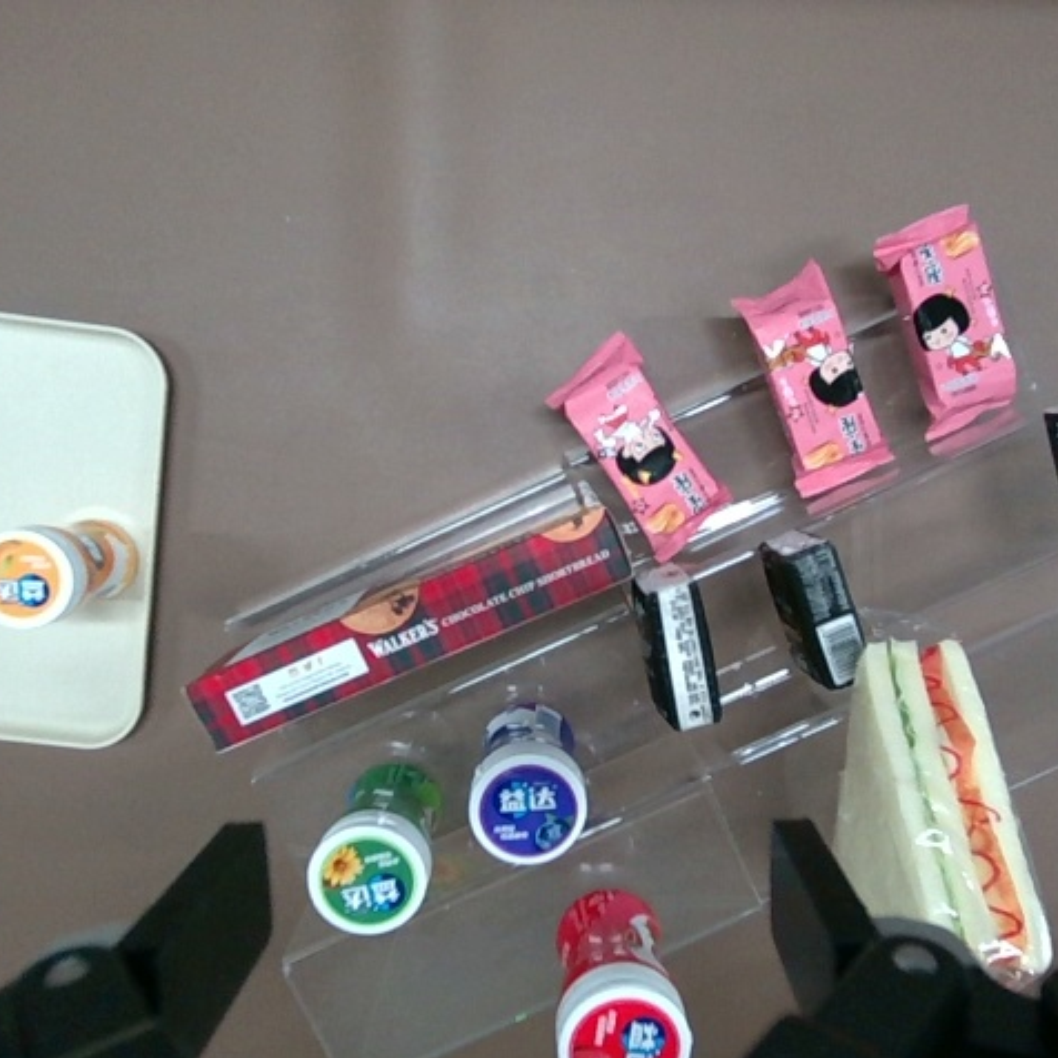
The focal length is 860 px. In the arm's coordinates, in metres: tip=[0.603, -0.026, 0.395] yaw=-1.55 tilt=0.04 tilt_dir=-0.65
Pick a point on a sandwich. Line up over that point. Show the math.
Sandwich: pixel (930, 845)
Spot straight below the gripper: (549, 587)
Offset right in the image ~ 0.153 m
Offset up in the image ~ -0.093 m
Image right, in the arm's axes = (cos(yaw), sin(yaw)) = (cos(-1.55), sin(-1.55)) = (0.021, -1.000)
Image up, in the arm's axes = (-sin(yaw), cos(yaw)) = (1.000, 0.021)
Move = offset right * image right + offset up * image up = 0.153 * (0.021, -1.000) + (-0.093) * (1.000, 0.021) = (-0.090, -0.155) m
Target = tip + move = (0.603, -0.026) + (-0.090, -0.155) = (0.513, -0.181) m
Distance to move = sqrt((-0.090)**2 + (-0.155)**2) = 0.179 m
Already lined up (within 0.02 m)? 0.179 >= 0.02, so no
